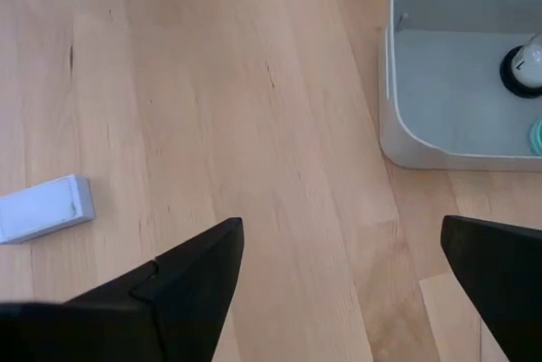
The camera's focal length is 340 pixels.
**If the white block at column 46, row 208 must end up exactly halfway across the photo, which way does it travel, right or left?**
right

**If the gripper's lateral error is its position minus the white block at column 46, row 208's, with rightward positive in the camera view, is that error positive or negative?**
positive

